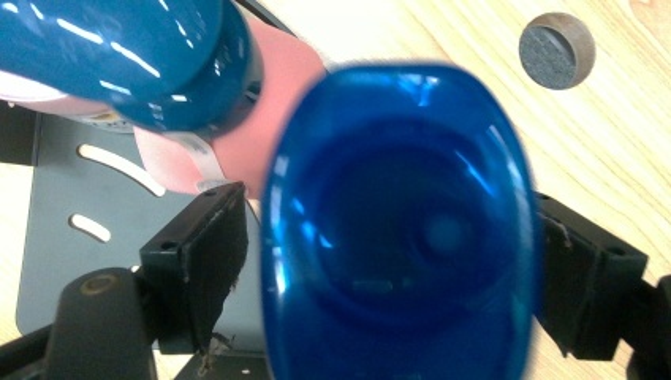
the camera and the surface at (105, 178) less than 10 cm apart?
no

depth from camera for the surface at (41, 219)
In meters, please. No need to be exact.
0.20 m

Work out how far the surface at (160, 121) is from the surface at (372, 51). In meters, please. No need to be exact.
0.16 m

